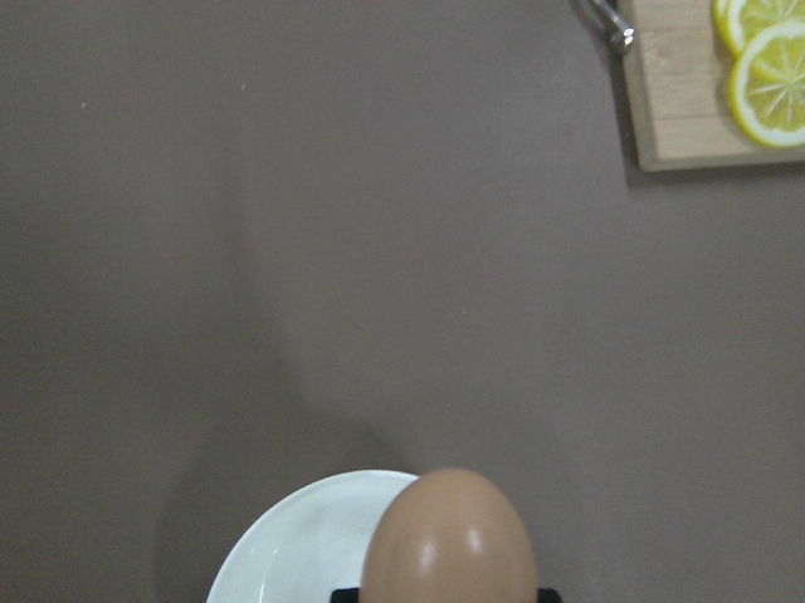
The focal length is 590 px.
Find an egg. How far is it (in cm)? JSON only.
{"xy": [450, 540], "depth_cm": 15.0}
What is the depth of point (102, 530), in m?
0.248
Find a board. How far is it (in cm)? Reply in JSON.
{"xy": [677, 65], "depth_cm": 29.0}
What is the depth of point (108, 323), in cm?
25.8
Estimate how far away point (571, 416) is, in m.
0.281
